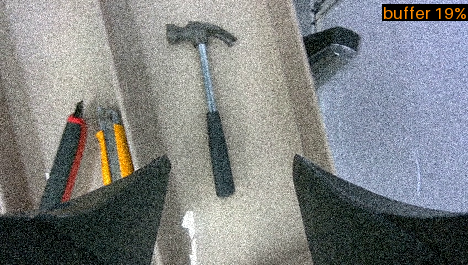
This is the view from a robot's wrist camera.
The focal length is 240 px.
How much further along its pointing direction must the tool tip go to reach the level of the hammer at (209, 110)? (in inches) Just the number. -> 3.3
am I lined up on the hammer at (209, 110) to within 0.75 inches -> No
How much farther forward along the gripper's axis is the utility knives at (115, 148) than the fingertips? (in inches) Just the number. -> 2.7
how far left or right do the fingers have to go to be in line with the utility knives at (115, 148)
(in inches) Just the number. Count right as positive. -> -5.0
